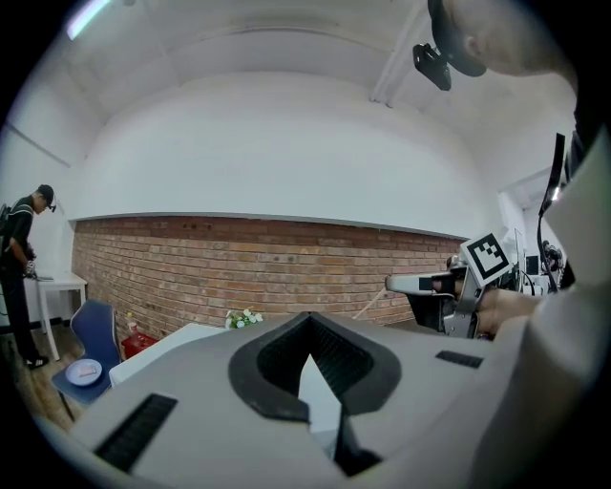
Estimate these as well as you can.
Input: How far off is the spot at column 245, row 259 from whoever took this picture?
Output: 0.809m
Input: Give the pixel coordinates of the red brick wall. If something is missing from the image, reply 'absent'.
Output: column 285, row 267
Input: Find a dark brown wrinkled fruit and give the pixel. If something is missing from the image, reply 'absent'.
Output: absent
